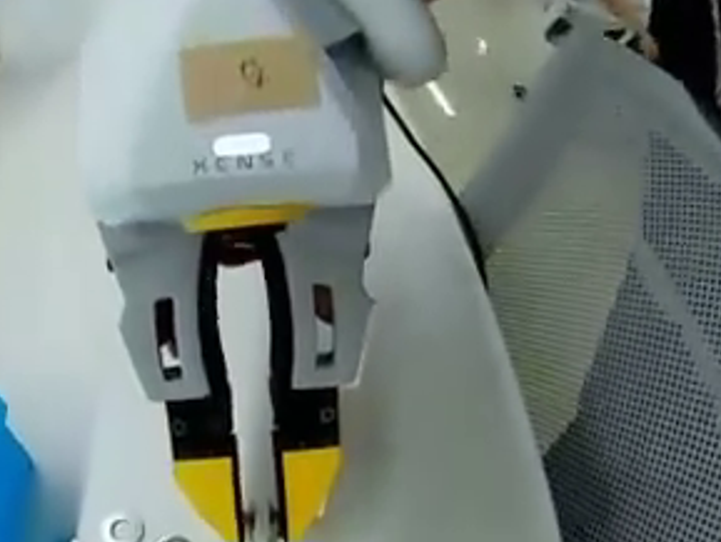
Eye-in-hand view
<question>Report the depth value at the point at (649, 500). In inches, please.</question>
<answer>9</answer>
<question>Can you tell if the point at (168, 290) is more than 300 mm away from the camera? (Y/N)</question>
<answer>N</answer>
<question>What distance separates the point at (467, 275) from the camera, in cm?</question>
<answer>33</answer>
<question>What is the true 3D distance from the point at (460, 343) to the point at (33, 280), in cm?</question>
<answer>27</answer>
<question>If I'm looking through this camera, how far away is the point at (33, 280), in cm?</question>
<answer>30</answer>
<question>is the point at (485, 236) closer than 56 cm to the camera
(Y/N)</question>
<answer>Y</answer>
